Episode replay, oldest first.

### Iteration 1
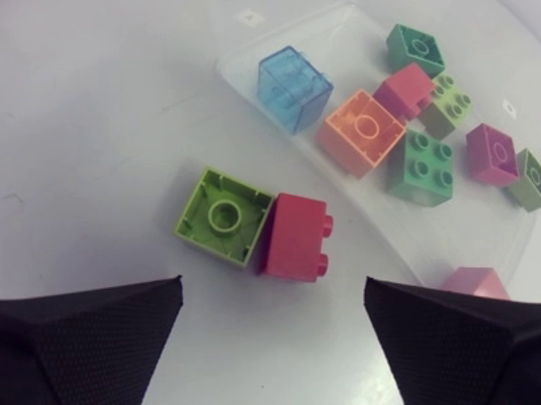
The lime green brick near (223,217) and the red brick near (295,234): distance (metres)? about 0.032 meters
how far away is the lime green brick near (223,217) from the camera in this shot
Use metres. about 0.124 meters

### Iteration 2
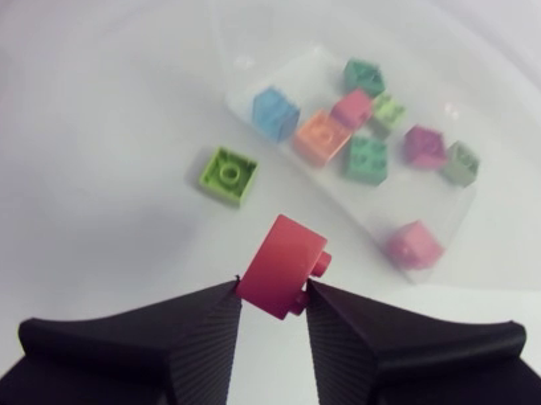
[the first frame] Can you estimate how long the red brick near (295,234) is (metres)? about 0.031 meters
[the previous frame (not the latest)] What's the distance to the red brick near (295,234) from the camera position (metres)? about 0.110 meters
